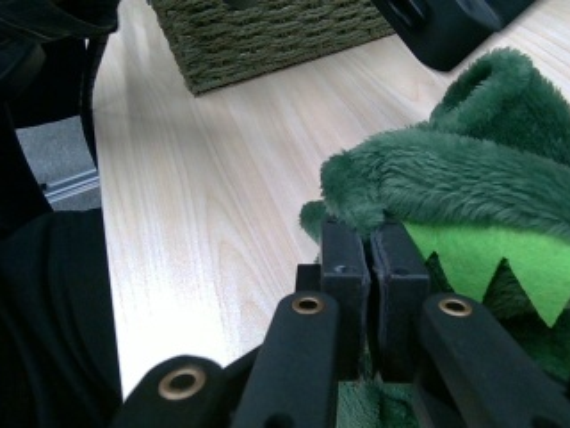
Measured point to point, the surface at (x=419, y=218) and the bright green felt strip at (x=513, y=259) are 24 mm apart.
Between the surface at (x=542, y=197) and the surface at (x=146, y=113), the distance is 316 mm.
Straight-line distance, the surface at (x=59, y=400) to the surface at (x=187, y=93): 257 mm.
